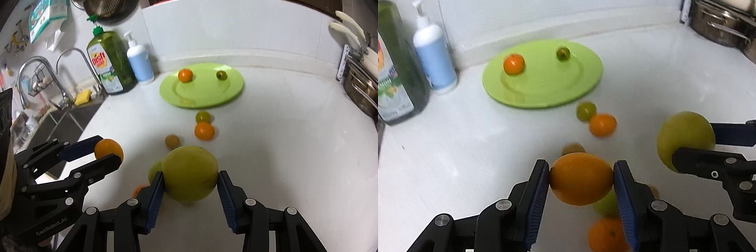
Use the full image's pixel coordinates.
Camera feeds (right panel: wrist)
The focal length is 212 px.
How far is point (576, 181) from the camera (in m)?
0.109
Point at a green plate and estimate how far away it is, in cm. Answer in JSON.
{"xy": [546, 89], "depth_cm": 35.2}
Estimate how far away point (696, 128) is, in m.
0.143
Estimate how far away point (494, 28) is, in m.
0.412
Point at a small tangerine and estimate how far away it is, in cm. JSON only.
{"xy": [514, 64], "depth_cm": 36.5}
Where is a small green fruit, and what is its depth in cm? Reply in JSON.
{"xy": [562, 54], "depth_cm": 40.3}
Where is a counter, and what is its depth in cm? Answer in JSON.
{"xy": [653, 70], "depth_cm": 41.0}
